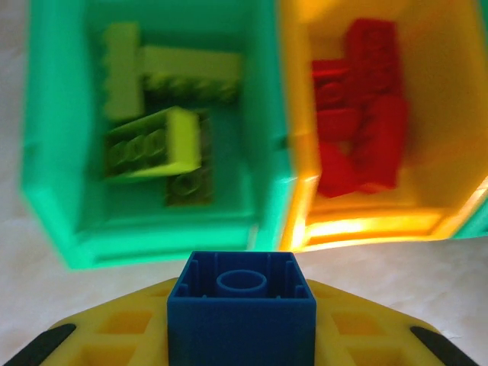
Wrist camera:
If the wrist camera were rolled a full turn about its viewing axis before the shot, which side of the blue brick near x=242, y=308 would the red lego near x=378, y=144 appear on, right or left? right
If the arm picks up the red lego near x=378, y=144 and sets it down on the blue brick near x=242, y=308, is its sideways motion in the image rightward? no
